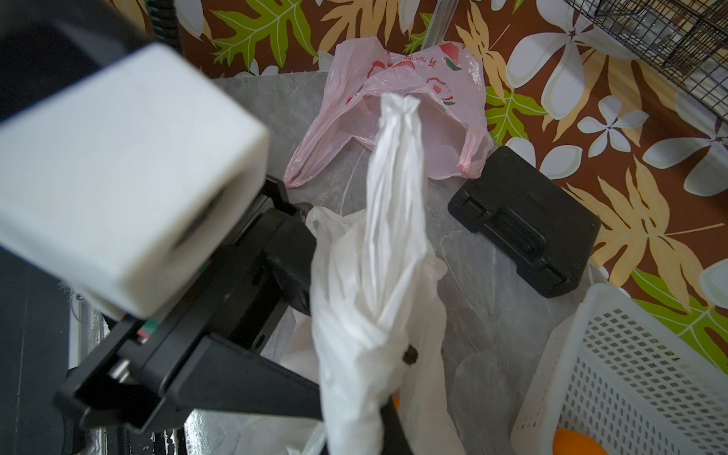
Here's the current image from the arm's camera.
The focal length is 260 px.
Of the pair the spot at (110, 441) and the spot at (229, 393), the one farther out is the spot at (110, 441).
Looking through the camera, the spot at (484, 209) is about 0.44 metres away.
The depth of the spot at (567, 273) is 0.40 metres.
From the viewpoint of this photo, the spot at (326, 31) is 0.61 metres away.
